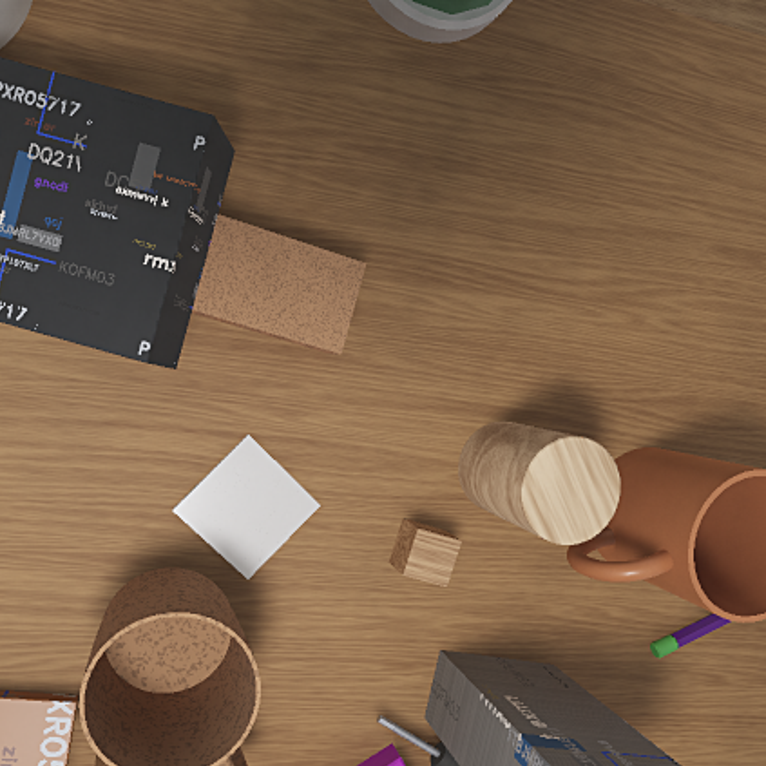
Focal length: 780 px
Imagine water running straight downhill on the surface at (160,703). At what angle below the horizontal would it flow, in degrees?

87 deg

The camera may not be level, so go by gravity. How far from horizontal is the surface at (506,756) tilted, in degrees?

90 deg

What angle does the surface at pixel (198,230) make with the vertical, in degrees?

17 deg

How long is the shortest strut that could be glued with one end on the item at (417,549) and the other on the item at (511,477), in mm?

22mm

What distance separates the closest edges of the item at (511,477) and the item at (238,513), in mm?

79mm

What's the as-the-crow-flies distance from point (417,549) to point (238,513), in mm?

93mm

